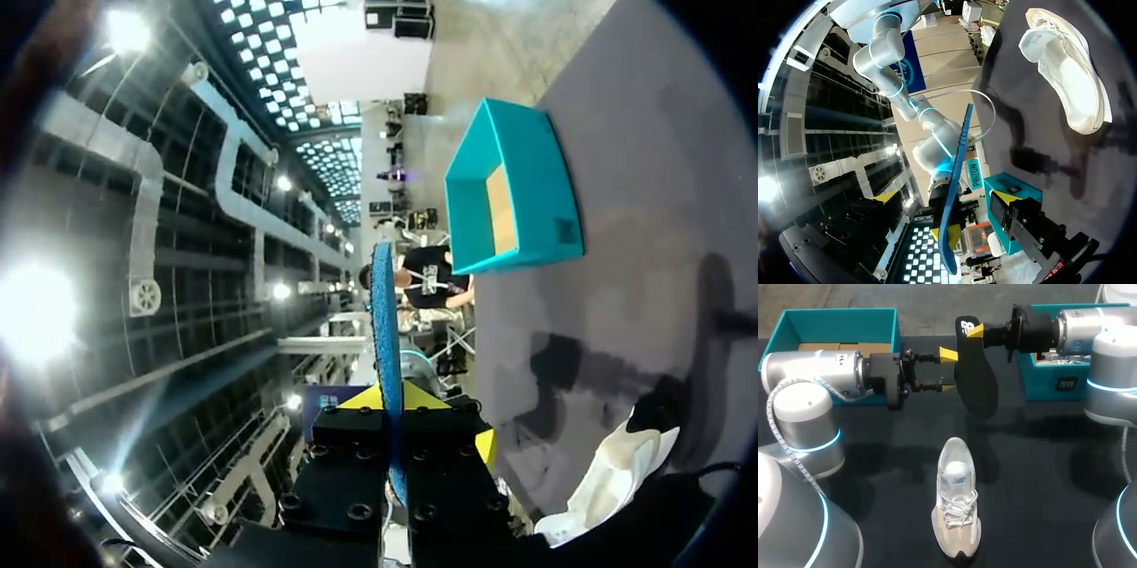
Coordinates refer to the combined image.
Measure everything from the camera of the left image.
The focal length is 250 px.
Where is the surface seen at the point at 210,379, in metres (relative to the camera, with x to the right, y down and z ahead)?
(-3.622, 1.726, 3.663)

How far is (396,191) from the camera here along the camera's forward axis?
6.741m

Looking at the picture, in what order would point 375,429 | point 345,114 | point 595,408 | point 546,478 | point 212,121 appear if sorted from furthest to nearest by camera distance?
point 345,114
point 212,121
point 546,478
point 595,408
point 375,429

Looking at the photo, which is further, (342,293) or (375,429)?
(342,293)

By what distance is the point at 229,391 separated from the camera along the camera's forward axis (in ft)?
13.517

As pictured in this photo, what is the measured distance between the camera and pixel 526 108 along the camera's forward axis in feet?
1.086

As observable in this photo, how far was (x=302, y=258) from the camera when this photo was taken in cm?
717.8

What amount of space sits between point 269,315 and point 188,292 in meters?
2.641

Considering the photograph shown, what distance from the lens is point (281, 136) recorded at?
5898mm

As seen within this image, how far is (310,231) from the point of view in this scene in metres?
7.124

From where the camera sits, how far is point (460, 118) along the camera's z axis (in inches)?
104.82

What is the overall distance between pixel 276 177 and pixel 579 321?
7.640 metres

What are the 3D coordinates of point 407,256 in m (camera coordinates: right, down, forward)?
(0.089, -0.249, 1.770)

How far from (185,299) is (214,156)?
9.826 feet

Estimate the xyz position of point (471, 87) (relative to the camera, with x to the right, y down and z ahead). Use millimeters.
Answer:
(887, -2358, 2081)

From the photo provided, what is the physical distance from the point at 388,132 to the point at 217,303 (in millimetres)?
6362

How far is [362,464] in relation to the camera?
6.6 centimetres

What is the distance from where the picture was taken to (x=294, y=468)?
17.335ft

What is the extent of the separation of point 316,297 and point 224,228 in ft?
11.359

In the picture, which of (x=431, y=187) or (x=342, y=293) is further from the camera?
(x=342, y=293)

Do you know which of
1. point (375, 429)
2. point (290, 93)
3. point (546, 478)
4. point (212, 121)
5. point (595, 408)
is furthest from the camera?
point (290, 93)

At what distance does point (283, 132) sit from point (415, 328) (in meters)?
7.059

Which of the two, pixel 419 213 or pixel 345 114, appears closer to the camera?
pixel 419 213
